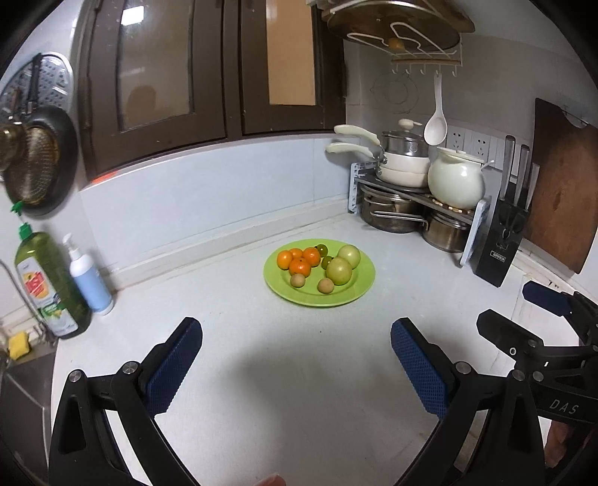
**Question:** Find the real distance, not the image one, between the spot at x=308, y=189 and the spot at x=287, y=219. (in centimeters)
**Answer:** About 10.8 centimeters

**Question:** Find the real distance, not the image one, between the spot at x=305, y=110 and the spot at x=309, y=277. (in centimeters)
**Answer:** About 48.4 centimeters

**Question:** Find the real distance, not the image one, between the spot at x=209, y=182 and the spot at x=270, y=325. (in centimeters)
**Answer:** About 33.5 centimeters

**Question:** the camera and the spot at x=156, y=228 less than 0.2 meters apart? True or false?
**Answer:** False

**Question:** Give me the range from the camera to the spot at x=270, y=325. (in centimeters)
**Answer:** About 35.9 centimeters

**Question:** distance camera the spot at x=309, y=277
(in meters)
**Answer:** About 0.452 meters

